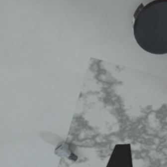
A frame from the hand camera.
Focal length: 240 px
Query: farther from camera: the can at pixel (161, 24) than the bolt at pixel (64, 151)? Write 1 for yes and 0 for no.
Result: 0
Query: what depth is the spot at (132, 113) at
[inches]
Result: about 18.6 in
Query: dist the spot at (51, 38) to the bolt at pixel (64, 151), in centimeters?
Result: about 23.0 cm
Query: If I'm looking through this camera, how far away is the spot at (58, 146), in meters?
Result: about 0.512 m
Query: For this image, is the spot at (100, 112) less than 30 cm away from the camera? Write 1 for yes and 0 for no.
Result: 0
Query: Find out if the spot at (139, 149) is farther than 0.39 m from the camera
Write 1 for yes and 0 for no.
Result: 1
